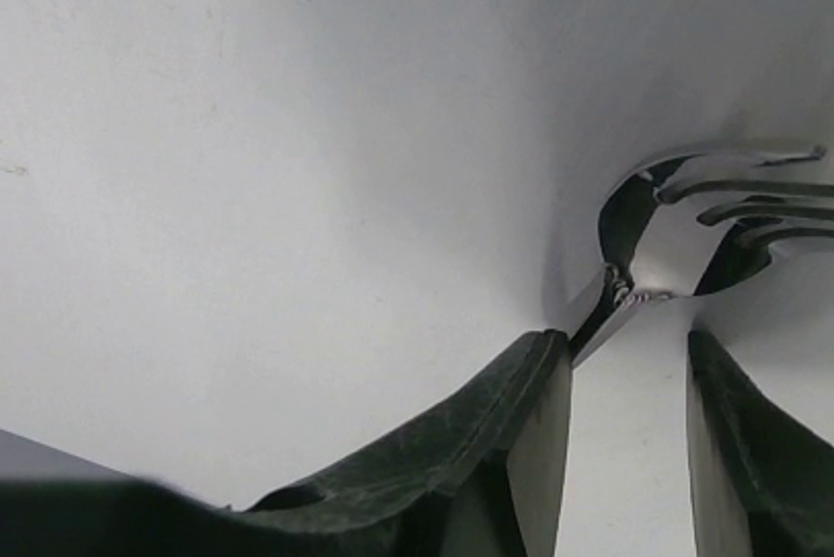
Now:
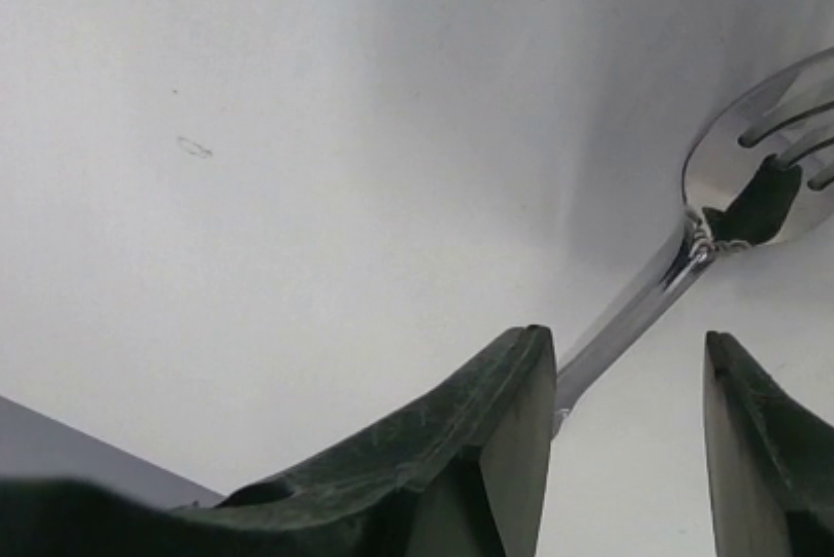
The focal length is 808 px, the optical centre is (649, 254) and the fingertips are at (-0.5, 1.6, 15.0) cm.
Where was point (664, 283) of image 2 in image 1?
[593, 322]
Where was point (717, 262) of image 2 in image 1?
[644, 308]
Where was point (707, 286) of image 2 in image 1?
[635, 329]
